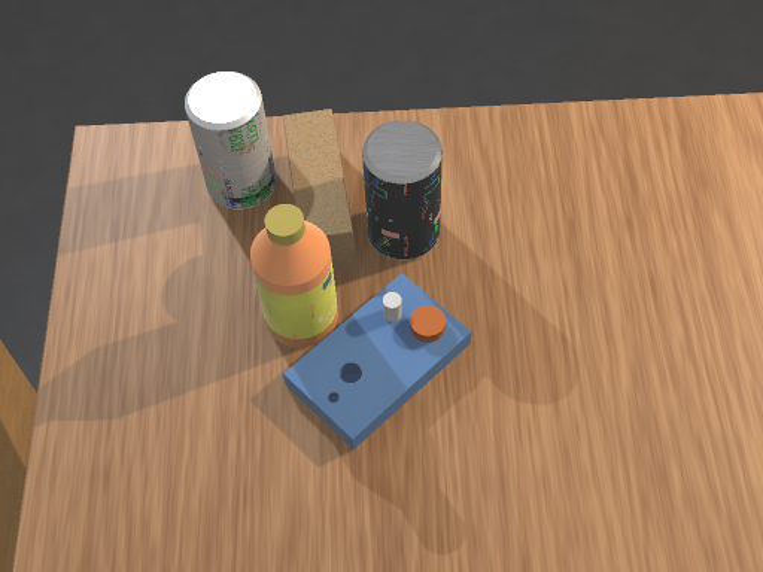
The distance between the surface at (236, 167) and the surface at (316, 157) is 72 millimetres.
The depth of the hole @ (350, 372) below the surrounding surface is 19 millimetres.
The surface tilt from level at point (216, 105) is 0 degrees.
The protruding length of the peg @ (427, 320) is 11 millimetres.
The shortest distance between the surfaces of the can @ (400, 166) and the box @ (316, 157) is 15 millimetres.
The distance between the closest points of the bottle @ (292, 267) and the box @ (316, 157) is 8 millimetres.
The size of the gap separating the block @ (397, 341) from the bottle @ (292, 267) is 9 millimetres.
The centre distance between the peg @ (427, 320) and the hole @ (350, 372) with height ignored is 77 millimetres.
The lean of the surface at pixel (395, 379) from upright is 90 degrees.
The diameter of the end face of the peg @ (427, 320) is 30 millimetres.
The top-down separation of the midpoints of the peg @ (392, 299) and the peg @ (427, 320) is 32 millimetres.
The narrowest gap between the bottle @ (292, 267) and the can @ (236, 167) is 94 millimetres.
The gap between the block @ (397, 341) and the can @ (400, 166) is 24 millimetres.
